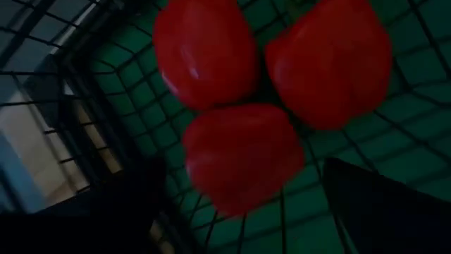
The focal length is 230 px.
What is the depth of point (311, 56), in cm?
11.3
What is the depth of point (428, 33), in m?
0.164
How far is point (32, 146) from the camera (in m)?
0.272
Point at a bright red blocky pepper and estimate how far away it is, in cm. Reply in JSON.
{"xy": [204, 41], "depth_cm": 13.3}
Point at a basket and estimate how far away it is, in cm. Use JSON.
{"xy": [393, 141], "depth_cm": 17.9}
